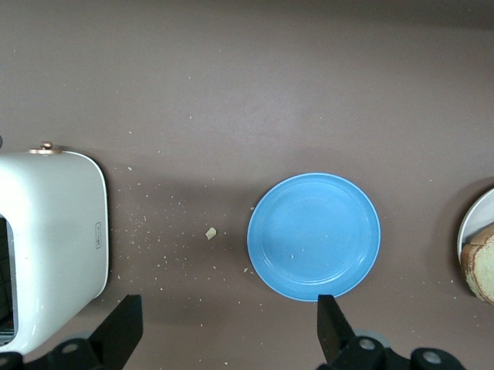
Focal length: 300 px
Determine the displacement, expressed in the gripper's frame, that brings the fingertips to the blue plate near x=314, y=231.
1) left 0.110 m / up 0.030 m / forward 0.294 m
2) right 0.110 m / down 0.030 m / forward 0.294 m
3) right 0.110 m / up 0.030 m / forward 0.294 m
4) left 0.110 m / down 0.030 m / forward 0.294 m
2)
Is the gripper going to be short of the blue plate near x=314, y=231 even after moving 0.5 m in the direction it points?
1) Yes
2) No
2)
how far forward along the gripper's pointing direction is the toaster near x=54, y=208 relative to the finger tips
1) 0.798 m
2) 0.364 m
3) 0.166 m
3)
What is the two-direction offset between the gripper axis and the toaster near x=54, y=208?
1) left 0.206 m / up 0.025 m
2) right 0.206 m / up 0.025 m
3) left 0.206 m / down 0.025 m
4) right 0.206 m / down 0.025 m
1)
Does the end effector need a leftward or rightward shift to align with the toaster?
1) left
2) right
1)
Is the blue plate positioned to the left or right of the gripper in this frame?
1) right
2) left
1)
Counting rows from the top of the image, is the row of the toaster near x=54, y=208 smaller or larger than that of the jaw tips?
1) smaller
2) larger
1)
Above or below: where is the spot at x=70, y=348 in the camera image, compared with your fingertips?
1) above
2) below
2)
